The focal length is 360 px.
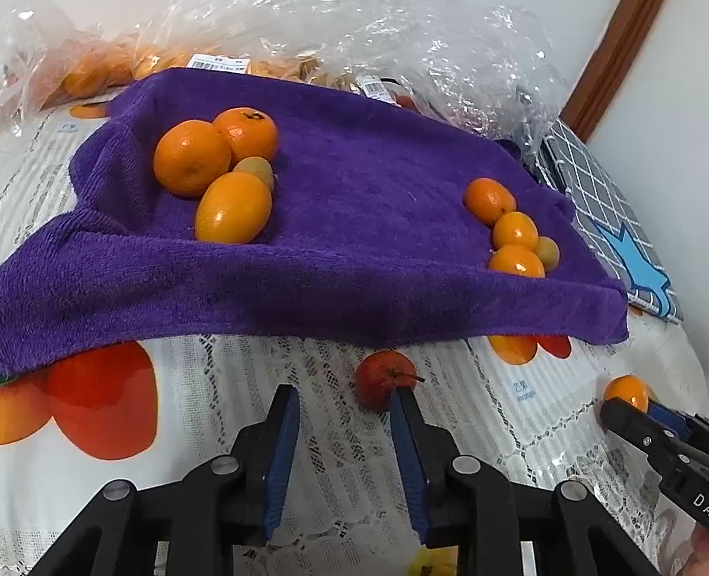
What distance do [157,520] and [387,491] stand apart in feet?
0.27

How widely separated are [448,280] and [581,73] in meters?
0.70

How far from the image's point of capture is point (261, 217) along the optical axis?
0.503 ft

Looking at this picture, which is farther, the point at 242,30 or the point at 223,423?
the point at 242,30

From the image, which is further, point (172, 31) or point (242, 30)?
point (242, 30)

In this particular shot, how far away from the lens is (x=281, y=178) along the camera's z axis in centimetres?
21.2

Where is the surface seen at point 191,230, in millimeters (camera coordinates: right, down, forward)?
(-77, -28, 160)

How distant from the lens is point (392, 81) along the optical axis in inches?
13.08

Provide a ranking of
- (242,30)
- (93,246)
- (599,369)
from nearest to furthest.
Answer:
(93,246)
(599,369)
(242,30)

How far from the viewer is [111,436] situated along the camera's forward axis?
0.09 meters

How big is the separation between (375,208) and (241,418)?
0.15 m

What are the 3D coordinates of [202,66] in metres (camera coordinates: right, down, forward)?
(-0.135, -0.201, 0.263)

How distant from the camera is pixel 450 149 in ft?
1.07

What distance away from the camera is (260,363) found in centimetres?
13.3

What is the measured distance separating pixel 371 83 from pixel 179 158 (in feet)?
0.80

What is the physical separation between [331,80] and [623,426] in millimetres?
365

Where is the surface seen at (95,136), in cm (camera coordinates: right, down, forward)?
(-12.9, -7.8, 13.7)

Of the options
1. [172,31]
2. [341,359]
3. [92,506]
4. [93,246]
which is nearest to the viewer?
[92,506]

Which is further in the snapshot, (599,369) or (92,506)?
(599,369)

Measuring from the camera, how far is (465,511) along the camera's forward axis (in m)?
0.07

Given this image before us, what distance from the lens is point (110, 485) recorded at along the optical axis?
0.06 m

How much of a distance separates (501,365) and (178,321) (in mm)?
157

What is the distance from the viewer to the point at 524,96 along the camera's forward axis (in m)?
0.34
